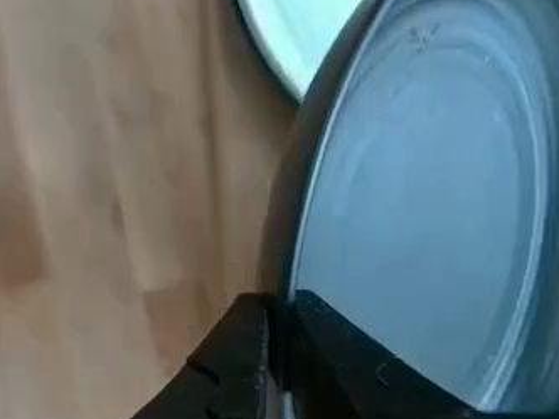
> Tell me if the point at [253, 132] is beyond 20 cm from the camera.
yes
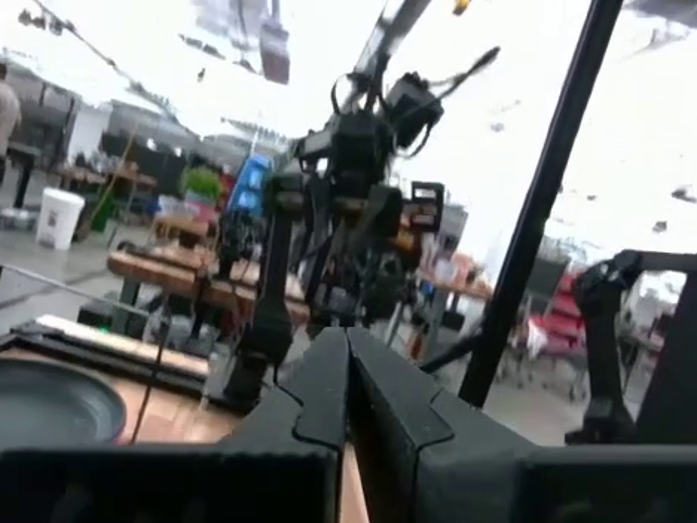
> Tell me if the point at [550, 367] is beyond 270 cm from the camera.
yes
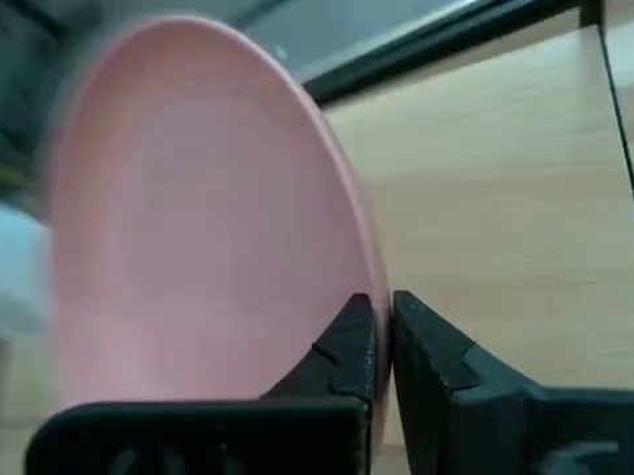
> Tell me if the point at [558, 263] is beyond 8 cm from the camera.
yes
